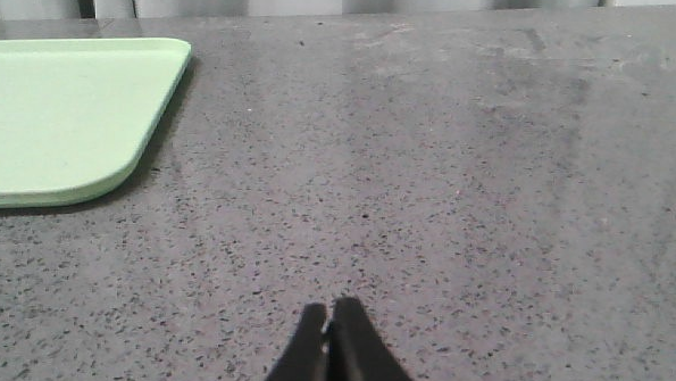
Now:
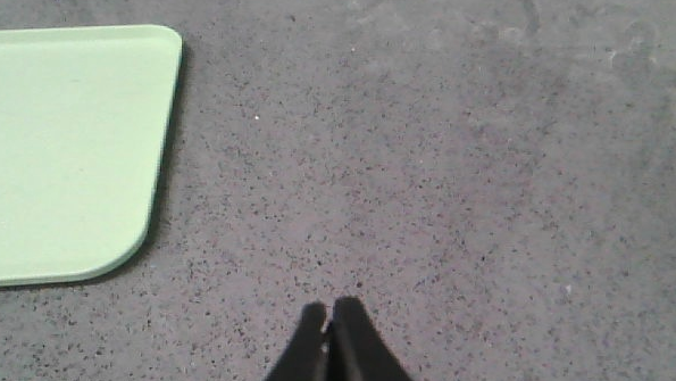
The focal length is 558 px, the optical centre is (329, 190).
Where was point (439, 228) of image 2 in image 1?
[453, 175]
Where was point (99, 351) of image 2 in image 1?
[62, 265]
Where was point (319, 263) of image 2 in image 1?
[321, 200]
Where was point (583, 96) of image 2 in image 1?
[596, 88]
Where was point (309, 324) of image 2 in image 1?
on the gripper
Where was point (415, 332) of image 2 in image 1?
[429, 253]
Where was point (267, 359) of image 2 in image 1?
[256, 273]
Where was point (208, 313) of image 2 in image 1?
[193, 236]
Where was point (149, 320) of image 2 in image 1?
[124, 240]
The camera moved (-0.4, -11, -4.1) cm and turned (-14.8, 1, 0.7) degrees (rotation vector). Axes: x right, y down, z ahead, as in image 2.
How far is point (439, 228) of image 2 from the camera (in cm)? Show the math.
Same point in image 1: (453, 175)
Lens distortion: small
With the camera's turn undone = (453, 175) rotated by (14.8, -1, -0.7) degrees = (447, 25)
Shift in y = 25 - 228 = -203 px
Pixels from centre = 25 - 190 = -165 px
Depth = (focal length * move down - pixels from centre * move ahead) / shift = (558 * (-11) - (-165) * (-4.1)) / (-203) = (-6138 - 676.5) / (-203) = -6814.5 / (-203) = 33.6 cm
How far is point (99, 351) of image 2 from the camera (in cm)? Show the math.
Same point in image 1: (62, 265)
Lens distortion: small
With the camera's turn undone = (62, 265) rotated by (14.8, -1, -0.7) degrees = (50, 123)
Shift in y = 123 - 351 = -228 px
Pixels from centre = 123 - 190 = -67 px
Depth = (focal length * move down - pixels from centre * move ahead) / shift = (558 * (-11) - (-67) * (-4.1)) / (-228) = (-6138 - 274.7) / (-228) = -6412.7 / (-228) = 28.1 cm
